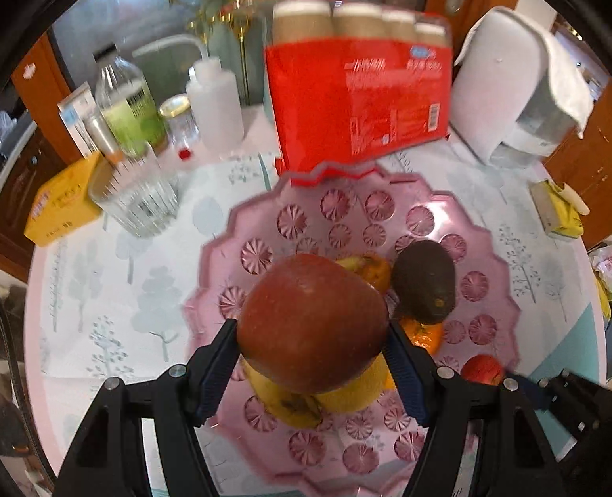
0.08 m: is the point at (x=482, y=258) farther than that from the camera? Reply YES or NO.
YES
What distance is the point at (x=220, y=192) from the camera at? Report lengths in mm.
274 mm
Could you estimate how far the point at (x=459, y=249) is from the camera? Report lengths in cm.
20.3 cm
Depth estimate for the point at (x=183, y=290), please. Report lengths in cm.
22.2 cm
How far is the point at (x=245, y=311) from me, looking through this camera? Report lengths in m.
0.098 m
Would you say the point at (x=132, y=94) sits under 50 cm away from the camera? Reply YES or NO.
YES
